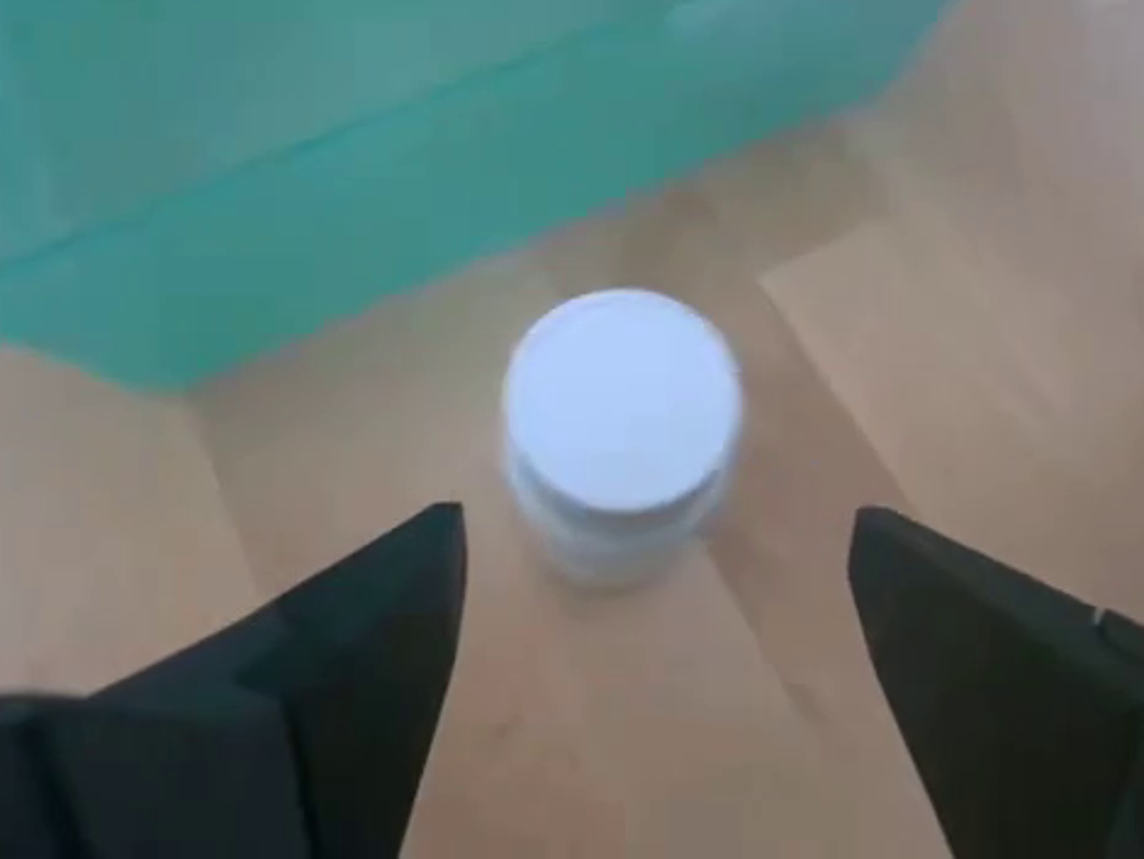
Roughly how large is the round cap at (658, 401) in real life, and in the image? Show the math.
Actual size ≈ 3.4 cm
Edge pixels: (505, 401), (741, 401)
Size in pixels = 741 − 505 = 236 px
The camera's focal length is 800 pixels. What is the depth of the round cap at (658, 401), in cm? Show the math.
Distance = focal length × actual size / size in pixels = 800 × 3.4 / 236 = 11.5 cm
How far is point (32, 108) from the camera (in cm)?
22.0
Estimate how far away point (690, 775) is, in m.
0.162
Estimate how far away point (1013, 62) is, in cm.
22.8
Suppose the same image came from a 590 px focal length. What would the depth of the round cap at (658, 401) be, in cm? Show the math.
Distance = focal length × actual size / size in pixels = 590 × 3.4 / 236 = 8.5 cm
